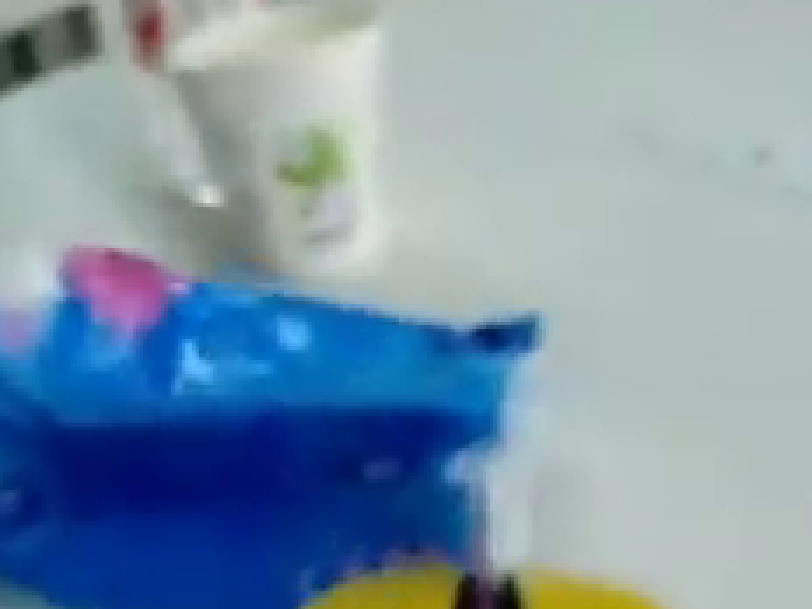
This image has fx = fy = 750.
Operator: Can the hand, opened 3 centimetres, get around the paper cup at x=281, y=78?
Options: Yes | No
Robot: No
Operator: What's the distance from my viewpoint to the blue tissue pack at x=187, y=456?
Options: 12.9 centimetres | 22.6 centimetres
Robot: 12.9 centimetres
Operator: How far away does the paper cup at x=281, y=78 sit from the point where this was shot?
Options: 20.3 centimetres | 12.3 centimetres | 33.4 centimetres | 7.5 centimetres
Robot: 20.3 centimetres
